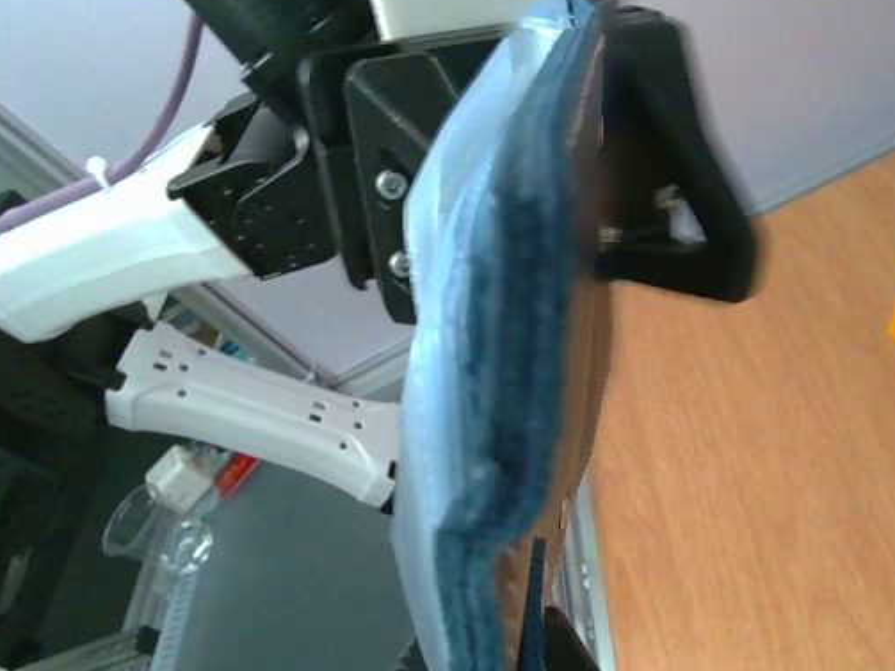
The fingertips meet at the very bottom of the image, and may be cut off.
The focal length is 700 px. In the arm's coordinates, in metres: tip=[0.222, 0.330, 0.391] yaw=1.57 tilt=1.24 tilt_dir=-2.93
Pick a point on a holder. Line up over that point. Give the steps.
Holder: pixel (504, 420)
Where the gripper would land: below the image
Error right in the image ≈ 0.022 m
Error up in the image ≈ 0.004 m
Image right, in the arm's axes = (cos(yaw), sin(yaw)) = (cos(1.57), sin(1.57)) = (0.001, 1.000)
Image up, in the arm's axes = (-sin(yaw), cos(yaw)) = (-1.000, 0.001)
Move = error right * image right + error up * image up = 0.022 * (0.001, 1.000) + 0.004 * (-1.000, 0.001) = (-0.004, 0.022) m
Goal = tip + move = (0.222, 0.330) + (-0.004, 0.022) = (0.218, 0.352) m
Length of the move = sqrt((-0.004)^2 + 0.022^2) = 0.022 m
Lined up already (within 0.02 m)? 0.022 >= 0.02, so no
